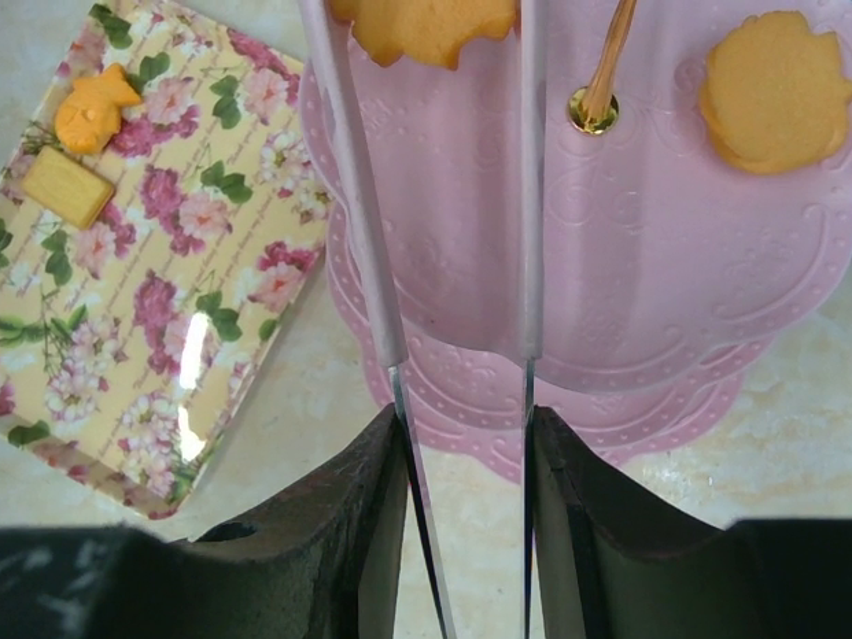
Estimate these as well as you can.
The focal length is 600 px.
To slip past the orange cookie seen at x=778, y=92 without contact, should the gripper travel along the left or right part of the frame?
left

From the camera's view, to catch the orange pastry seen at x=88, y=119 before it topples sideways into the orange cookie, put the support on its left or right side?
right

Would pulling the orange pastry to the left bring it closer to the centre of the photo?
no

